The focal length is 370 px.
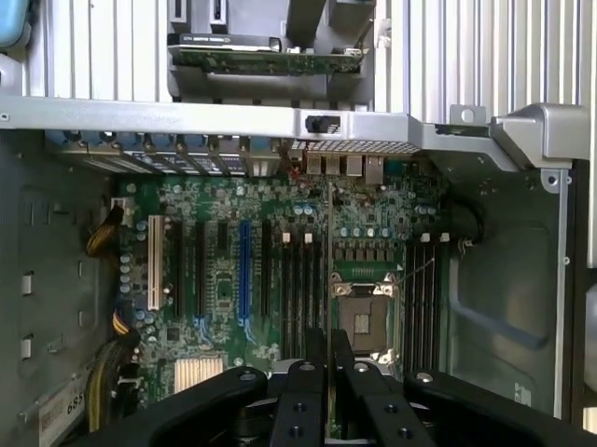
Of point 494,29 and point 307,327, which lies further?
point 494,29

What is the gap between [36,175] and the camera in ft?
0.736

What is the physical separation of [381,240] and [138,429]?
31.5cm

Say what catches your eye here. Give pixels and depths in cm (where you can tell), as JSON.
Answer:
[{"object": "ram", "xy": [328, 271]}, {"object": "processor socket", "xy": [363, 318], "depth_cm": 36.5}]

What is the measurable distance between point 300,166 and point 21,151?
21.5 centimetres

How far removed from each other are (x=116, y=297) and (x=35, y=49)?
0.250 metres

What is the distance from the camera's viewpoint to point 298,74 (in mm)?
338

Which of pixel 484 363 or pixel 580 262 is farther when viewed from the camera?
pixel 484 363

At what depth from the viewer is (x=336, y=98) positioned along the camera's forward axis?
0.377m

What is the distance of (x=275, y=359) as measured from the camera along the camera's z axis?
359 mm

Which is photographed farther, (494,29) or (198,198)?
(494,29)

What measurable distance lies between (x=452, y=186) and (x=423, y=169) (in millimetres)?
45

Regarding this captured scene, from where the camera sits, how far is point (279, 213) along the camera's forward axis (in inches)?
14.04

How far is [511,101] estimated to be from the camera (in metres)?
0.405

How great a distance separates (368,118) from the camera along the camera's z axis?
210 mm

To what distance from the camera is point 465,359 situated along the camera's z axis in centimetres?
34.6

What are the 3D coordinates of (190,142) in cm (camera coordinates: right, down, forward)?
(-6.8, -5.4, 23.2)

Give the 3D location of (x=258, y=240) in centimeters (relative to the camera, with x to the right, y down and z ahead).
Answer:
(-3.7, 1.2, 35.4)
